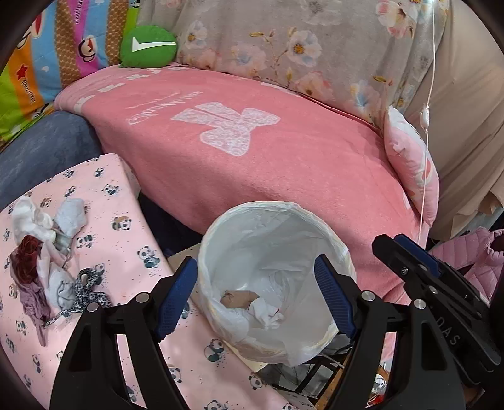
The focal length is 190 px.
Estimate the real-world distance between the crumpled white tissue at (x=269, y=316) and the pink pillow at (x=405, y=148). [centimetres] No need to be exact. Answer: Approximately 58 centimetres
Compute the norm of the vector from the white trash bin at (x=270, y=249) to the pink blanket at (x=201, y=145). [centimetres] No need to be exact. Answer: Approximately 27 centimetres
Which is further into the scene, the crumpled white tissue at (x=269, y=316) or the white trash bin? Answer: The white trash bin
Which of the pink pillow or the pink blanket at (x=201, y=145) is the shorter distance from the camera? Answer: The pink blanket
